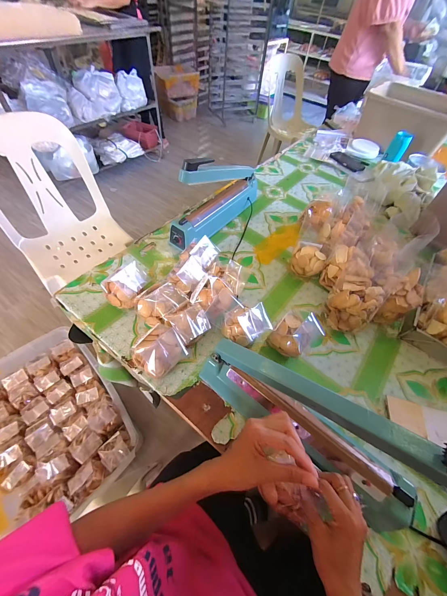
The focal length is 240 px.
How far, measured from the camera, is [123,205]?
68.62 inches

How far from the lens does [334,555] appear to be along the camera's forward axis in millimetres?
279

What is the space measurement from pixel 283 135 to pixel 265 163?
3.229 feet

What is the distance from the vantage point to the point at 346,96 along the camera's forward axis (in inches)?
62.81

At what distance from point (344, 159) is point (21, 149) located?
1.441 metres

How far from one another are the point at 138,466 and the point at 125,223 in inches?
55.06

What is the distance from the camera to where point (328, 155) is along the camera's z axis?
3.791 ft

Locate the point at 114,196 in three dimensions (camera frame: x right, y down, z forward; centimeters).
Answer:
(-82.5, -76.9, 181.3)

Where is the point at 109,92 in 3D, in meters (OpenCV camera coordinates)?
(-0.808, -1.455, 1.688)

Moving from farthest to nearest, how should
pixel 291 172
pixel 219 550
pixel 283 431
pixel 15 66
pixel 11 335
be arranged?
1. pixel 15 66
2. pixel 11 335
3. pixel 291 172
4. pixel 219 550
5. pixel 283 431

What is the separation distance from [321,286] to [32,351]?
3.766 feet

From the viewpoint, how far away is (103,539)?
28.1 cm

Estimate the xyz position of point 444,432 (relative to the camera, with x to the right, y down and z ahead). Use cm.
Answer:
(45.1, 27.5, 48.6)

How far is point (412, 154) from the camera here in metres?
1.121

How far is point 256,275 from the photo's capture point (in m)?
0.707

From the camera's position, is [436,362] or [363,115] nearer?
[436,362]

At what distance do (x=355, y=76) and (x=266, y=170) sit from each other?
3.784 ft

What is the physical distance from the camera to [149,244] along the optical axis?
735 millimetres

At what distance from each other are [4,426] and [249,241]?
1.084m

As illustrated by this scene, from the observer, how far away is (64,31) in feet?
4.083

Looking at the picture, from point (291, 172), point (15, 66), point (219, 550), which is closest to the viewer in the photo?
point (219, 550)

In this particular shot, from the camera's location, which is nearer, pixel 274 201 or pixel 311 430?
pixel 311 430
